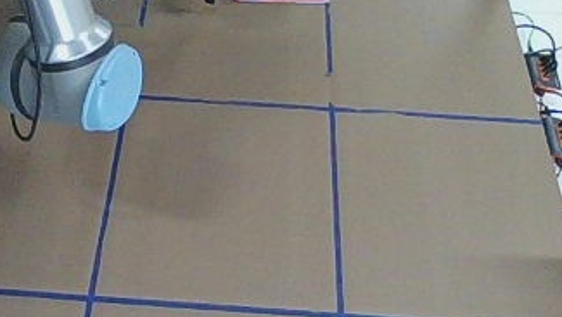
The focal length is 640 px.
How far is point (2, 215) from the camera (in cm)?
110.4
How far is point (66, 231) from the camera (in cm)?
108.7
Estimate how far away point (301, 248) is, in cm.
106.9
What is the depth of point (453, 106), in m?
1.241
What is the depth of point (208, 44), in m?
1.330
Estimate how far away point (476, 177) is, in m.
1.148
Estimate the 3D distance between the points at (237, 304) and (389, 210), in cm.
31.6
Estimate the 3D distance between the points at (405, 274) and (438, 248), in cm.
7.6
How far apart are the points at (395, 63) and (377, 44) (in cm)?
5.7
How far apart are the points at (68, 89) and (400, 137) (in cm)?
66.3
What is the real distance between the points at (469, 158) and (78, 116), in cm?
73.4
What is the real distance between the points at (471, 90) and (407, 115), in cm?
14.7
